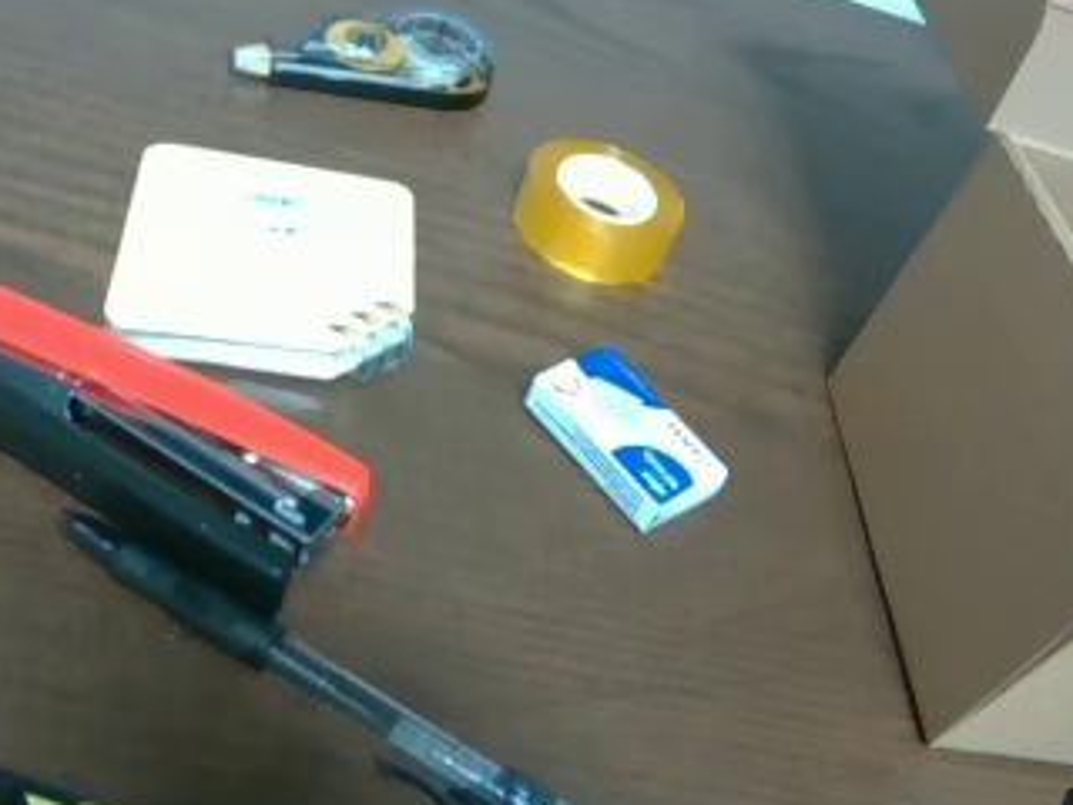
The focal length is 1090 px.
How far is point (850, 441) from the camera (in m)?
0.35
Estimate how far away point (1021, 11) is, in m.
0.29
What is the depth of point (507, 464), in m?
0.30
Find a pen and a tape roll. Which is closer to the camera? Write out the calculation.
Pen: pixel (481, 789), depth ≈ 22.7 cm
Tape roll: pixel (601, 209), depth ≈ 36.2 cm
Compare the depths: 22.7 < 36.2
Answer: pen
